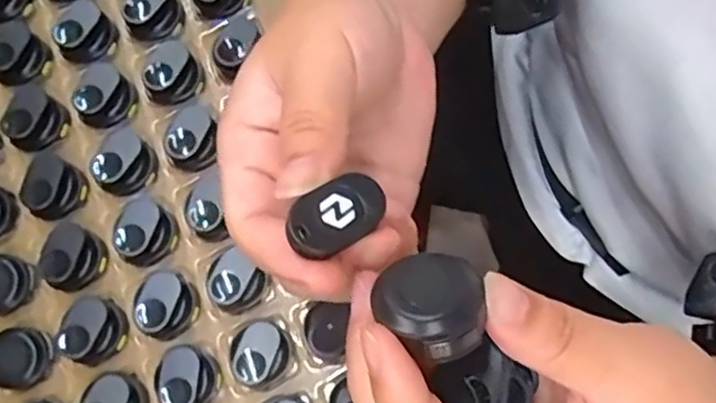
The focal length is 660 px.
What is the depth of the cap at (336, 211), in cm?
18.2
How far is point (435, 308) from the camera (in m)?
0.167
